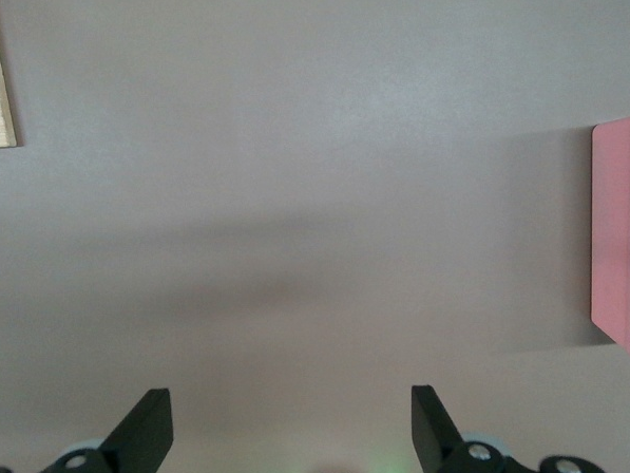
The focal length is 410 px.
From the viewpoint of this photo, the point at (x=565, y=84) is 55 cm away.
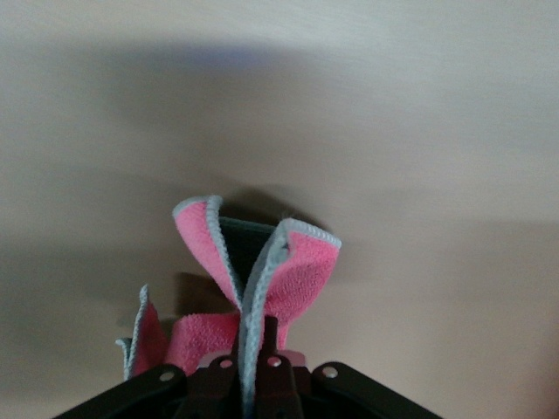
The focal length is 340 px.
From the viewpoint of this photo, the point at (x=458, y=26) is 14 cm away.
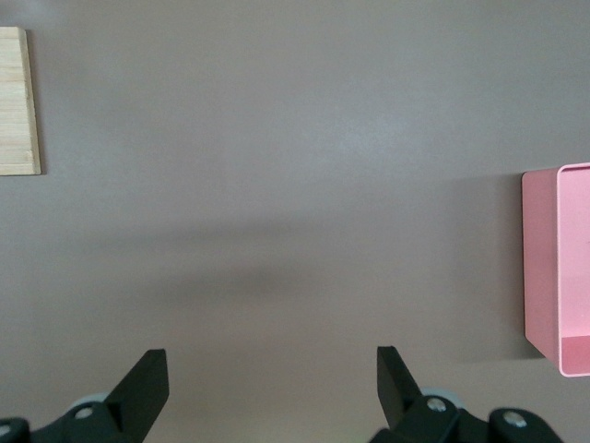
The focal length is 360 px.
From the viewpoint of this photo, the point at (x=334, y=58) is 58 cm away.
